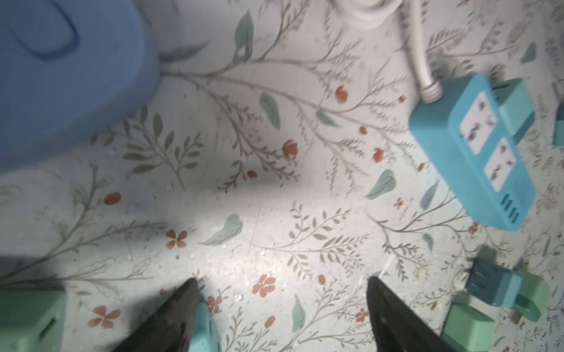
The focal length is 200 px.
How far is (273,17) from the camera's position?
119 mm

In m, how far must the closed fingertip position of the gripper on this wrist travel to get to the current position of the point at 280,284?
0.059

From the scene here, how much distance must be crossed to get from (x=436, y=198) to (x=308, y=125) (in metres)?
0.154

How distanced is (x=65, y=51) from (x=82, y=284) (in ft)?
0.350

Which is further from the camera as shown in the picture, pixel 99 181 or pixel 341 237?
pixel 341 237

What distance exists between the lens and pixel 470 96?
14.6 centimetres

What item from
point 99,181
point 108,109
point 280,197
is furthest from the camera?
point 280,197

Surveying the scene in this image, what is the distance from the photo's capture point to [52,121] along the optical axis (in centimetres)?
7.0

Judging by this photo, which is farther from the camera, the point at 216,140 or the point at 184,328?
the point at 216,140

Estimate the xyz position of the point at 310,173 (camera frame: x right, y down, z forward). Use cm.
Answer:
(2.0, -0.2, 14.3)

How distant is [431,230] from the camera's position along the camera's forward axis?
0.651ft

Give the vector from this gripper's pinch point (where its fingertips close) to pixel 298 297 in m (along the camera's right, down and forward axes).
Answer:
(0.013, 0.038, 0.061)

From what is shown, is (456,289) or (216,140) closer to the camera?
(216,140)

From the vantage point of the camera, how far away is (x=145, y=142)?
106 millimetres

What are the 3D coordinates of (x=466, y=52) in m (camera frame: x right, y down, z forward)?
(0.168, -0.106, 0.180)

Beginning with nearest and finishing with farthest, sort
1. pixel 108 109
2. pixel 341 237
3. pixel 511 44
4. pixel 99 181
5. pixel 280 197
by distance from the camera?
pixel 108 109, pixel 99 181, pixel 280 197, pixel 341 237, pixel 511 44

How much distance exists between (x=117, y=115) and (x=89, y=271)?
81 millimetres

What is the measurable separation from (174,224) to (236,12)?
0.393 ft

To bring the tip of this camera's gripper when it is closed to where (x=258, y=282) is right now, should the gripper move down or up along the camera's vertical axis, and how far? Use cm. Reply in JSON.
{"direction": "down", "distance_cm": 2.1}

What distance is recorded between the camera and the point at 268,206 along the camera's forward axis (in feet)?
0.446

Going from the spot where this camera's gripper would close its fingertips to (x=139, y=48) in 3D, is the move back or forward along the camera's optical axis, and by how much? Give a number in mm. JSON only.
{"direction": "back", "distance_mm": 17}

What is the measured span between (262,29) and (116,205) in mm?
124

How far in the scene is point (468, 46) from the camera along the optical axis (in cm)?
18.0

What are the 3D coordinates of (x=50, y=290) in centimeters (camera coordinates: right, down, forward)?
(-11.8, 5.4, 10.0)

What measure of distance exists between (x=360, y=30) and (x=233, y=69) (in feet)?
0.313

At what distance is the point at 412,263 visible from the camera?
7.71 inches

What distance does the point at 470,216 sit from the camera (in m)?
0.216
